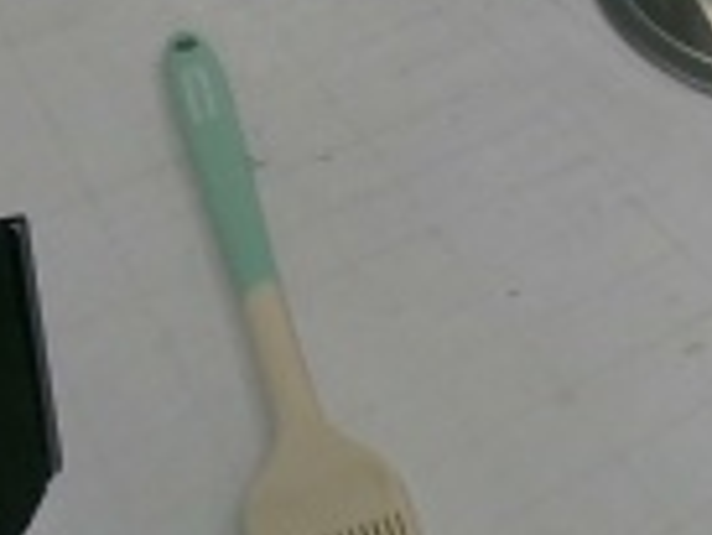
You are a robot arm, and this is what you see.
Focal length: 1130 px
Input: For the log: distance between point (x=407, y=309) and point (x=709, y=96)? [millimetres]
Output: 110
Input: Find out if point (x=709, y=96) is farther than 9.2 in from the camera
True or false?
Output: True
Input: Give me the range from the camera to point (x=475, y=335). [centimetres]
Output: 26
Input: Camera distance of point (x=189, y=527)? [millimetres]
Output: 239
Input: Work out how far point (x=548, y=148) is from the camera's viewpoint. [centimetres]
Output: 30
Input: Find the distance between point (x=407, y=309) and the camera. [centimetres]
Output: 27
